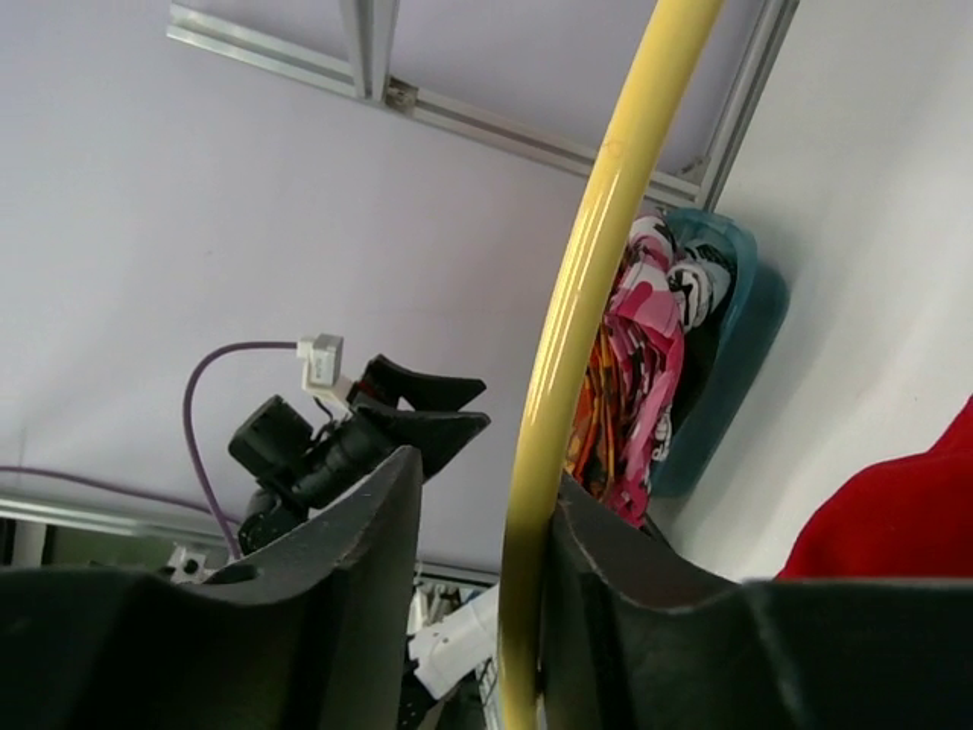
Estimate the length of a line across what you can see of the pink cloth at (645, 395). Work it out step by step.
Physical size: about 32.8 cm
Opposite edges: (641, 218), (648, 498)
Size in pixels = sqrt((648 - 641)^2 + (498 - 218)^2) = 280 px
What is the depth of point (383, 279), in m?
0.842
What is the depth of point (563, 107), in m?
0.802
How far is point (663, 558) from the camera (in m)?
0.077
